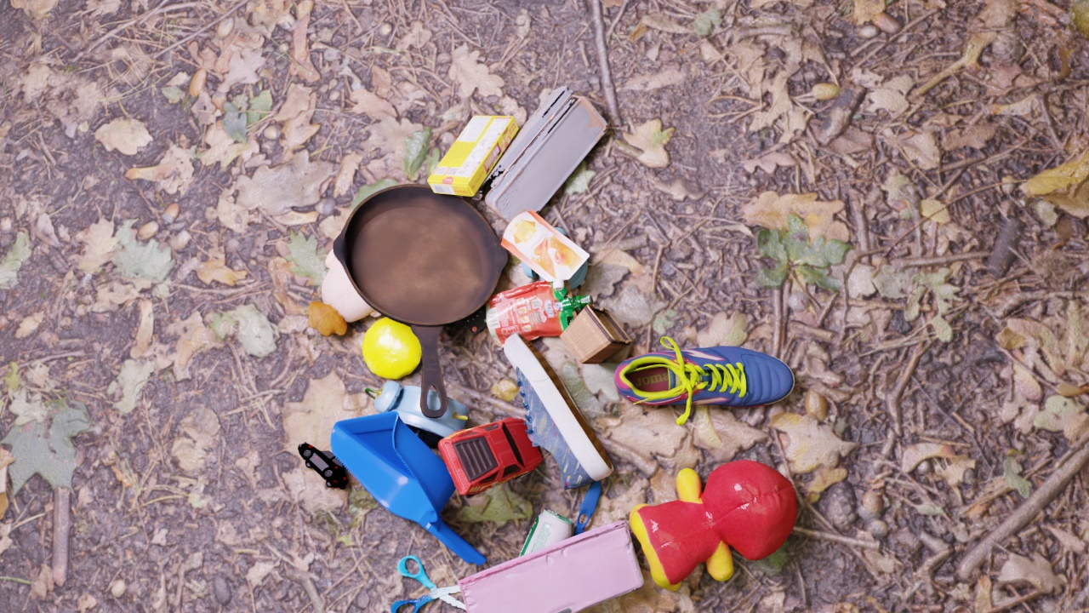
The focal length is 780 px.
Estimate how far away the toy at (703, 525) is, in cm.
101.1
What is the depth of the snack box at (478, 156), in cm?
116.3
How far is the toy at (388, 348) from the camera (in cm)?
115.1
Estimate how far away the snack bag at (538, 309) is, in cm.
111.7
